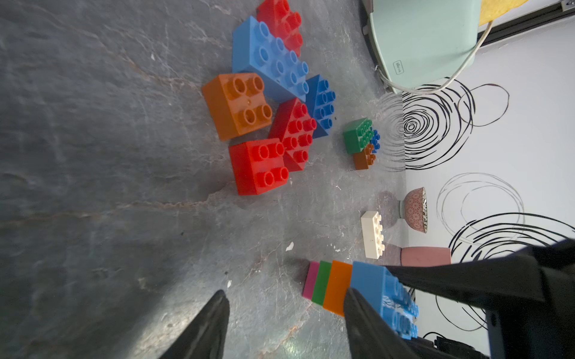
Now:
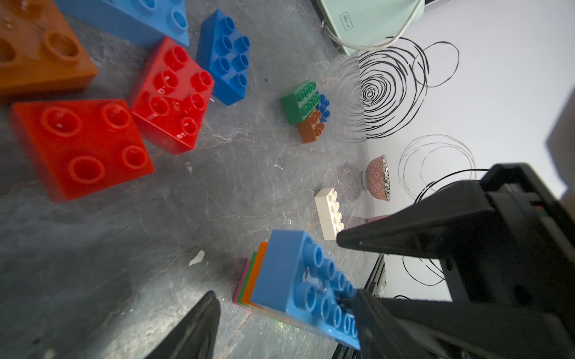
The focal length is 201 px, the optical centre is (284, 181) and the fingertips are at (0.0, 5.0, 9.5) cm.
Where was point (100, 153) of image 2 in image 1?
[273, 170]
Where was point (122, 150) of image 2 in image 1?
[280, 169]
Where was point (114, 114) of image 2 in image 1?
[278, 148]
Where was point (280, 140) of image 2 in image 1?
[341, 166]
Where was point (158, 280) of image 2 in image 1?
[272, 256]
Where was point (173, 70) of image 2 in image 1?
[296, 119]
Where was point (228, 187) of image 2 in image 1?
[309, 199]
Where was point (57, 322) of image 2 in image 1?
[233, 265]
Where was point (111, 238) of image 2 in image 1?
[255, 221]
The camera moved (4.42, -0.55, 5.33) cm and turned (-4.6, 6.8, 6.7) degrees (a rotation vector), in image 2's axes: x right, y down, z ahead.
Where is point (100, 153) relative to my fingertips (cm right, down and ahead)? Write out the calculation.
Match in image 1: (273, 170)
Lens distortion: small
Corrected for the turn = (273, 170) rotated by (4.6, -6.8, -6.7) degrees = (246, 156)
Disparity in x = 246 - 100 = 146 px
Pixels from centre = 246 - 284 = -38 px
Depth = (focal length * move right - pixels from centre * move ahead) / disparity = (201 * 4.42 - (-38) * 5.33) / 146 = (888.42 - (-202.54)) / 146 = 1090.96 / 146 = 7.5 cm
Right of the camera = (x - centre x) * depth / focal length = (100 - 284) * 7.5 / 201 = -6.9 cm
Down from the camera = (y - centre y) * depth / focal length = (153 - 181) * 7.5 / 201 = -1.0 cm
Offset = (right, down, depth) - fingertips = (-6.9, -1.0, 7.5) - (0.0, 5.0, 9.5) = (-6.9, -6.0, -2.0) cm
Is that point where the fingertips would close? no
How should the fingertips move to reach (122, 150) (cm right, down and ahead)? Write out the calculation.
Match in image 1: (280, 169)
Lens distortion: small
Corrected for the turn = (280, 169) rotated by (4.6, -6.8, -6.7) degrees = (254, 154)
Disparity in x = 254 - 122 = 132 px
Pixels from centre = 254 - 284 = -30 px
Depth = (focal length * move right - pixels from centre * move ahead) / disparity = (201 * 4.42 - (-30) * 5.33) / 132 = (888.42 - (-159.9)) / 132 = 1048.32 / 132 = 7.9 cm
Right of the camera = (x - centre x) * depth / focal length = (122 - 284) * 7.9 / 201 = -6.4 cm
Down from the camera = (y - centre y) * depth / focal length = (150 - 181) * 7.9 / 201 = -1.2 cm
Offset = (right, down, depth) - fingertips = (-6.4, -1.2, 7.9) - (0.0, 5.0, 9.5) = (-6.4, -6.2, -1.6) cm
Is that point where the fingertips would close? no
